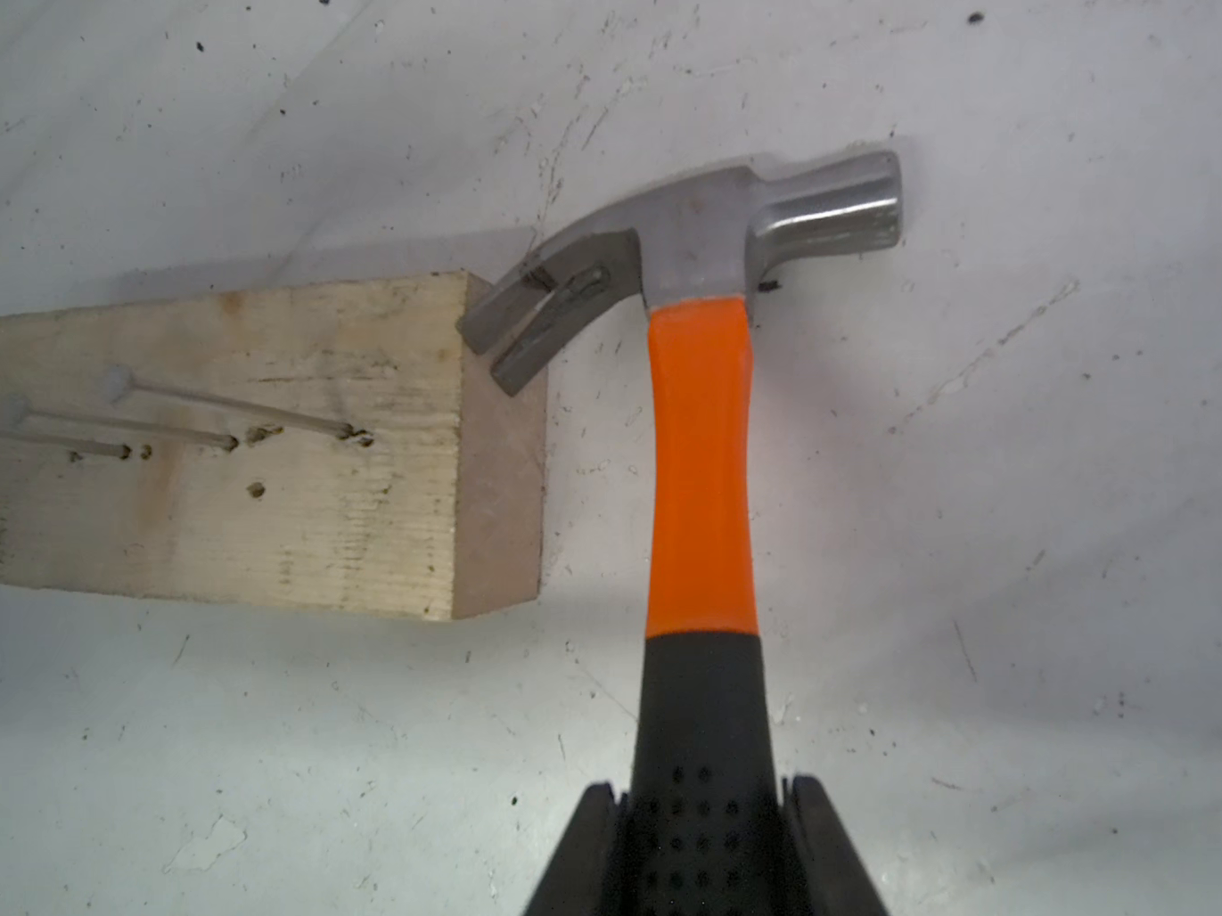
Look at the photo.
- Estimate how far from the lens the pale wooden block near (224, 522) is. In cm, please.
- 16.3 centimetres.
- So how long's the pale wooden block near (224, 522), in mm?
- 163 millimetres.
